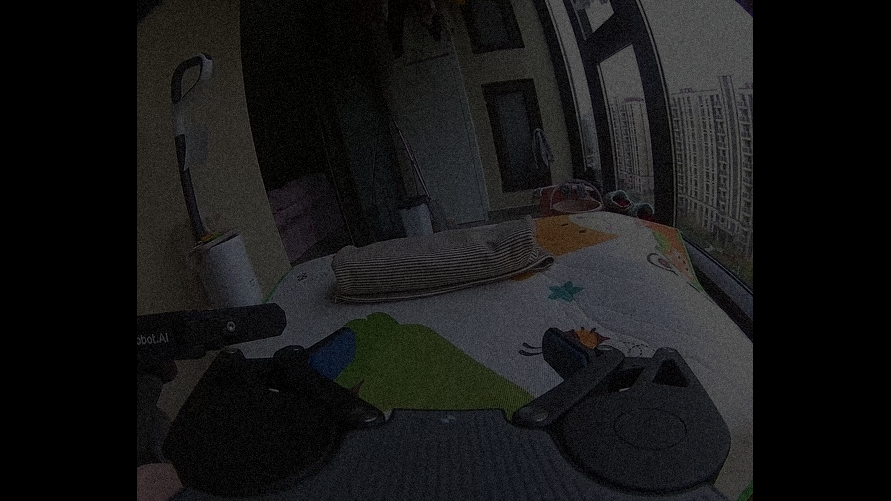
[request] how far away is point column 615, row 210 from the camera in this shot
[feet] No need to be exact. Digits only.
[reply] 5
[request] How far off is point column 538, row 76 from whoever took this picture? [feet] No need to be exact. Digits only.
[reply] 6
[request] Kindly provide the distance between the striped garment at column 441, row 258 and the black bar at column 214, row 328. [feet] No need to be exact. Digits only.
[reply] 1
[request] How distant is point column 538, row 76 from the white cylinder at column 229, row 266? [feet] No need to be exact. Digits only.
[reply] 8
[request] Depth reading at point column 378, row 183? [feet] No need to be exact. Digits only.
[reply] 8
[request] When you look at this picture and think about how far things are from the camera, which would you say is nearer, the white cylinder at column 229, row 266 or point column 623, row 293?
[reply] point column 623, row 293
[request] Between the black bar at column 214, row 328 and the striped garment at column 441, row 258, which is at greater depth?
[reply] striped garment
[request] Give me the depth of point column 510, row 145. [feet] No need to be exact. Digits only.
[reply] 7
